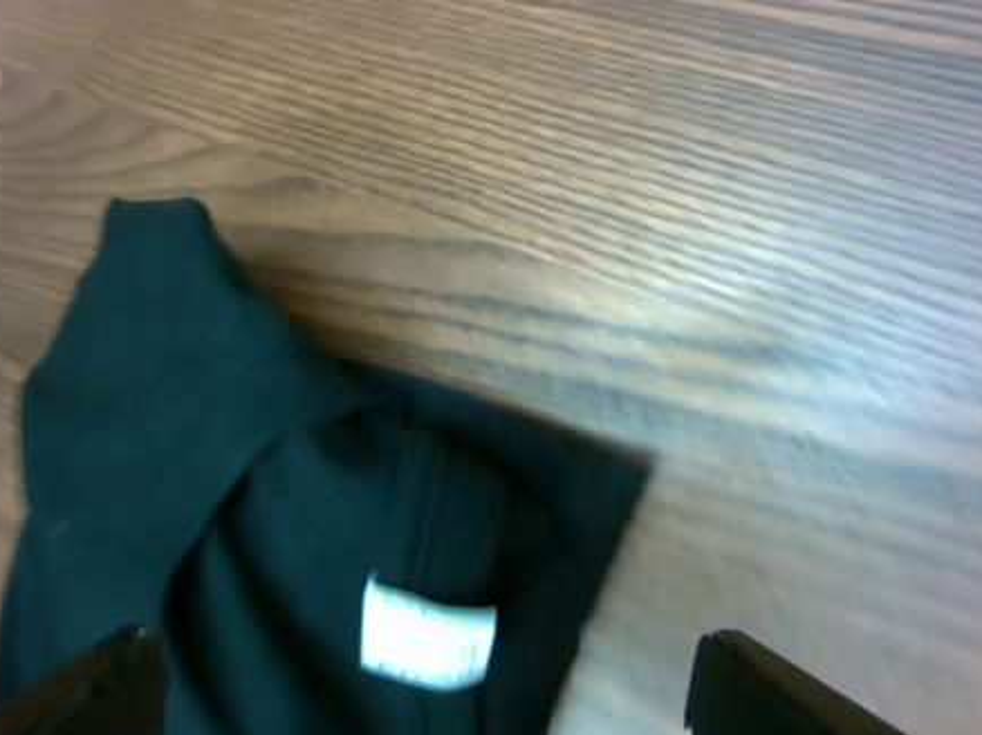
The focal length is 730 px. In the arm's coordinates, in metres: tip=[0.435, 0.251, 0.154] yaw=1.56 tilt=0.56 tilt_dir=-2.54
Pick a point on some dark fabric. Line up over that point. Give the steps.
Dark fabric: pixel (256, 471)
Where the gripper would land: (582, 518)
Gap right in the image ≈ -0.074 m
Gap up in the image ≈ 0.018 m
Image right, in the arm's axes = (cos(yaw), sin(yaw)) = (cos(1.56), sin(1.56)) = (0.011, 1.000)
Image up, in the arm's axes = (-sin(yaw), cos(yaw)) = (-1.000, 0.011)
Move = gap right · image right + gap up · image up = -0.074 · (0.011, 1.000) + 0.018 · (-1.000, 0.011) = (-0.019, -0.074) m
New position = tip + move = (0.435, 0.251) + (-0.019, -0.074) = (0.416, 0.177) m
Length of the move = √((-0.019)² + (-0.074)²) = 0.076 m
Lined up before moving (within 0.02 m)? 0.076 ≥ 0.02, so no
